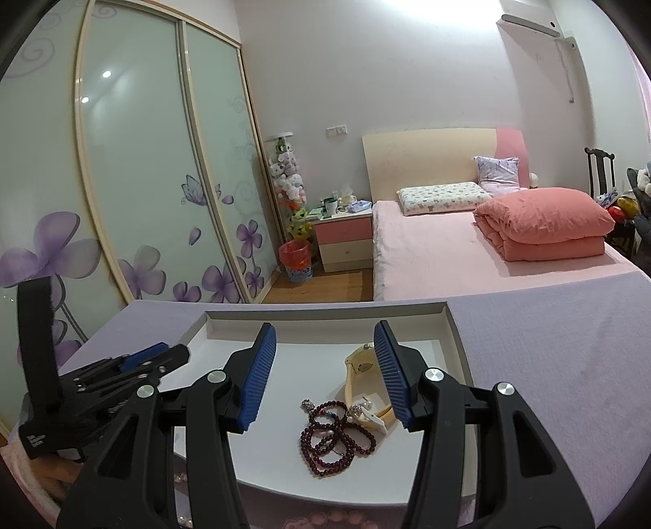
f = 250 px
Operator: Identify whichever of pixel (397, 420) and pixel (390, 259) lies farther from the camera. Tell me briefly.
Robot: Pixel (390, 259) sits farther back.
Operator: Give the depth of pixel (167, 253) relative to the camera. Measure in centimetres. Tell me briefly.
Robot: Its depth is about 106.6 cm.
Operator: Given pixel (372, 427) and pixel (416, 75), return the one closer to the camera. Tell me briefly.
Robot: Pixel (372, 427) is nearer the lens.
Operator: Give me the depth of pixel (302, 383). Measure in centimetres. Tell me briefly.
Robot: Roughly 23.5 cm from the viewpoint.
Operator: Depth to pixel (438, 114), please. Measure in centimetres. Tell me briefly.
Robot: 165.4 cm or so.
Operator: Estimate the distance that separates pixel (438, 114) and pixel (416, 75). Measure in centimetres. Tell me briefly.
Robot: Roughly 39.3 cm.
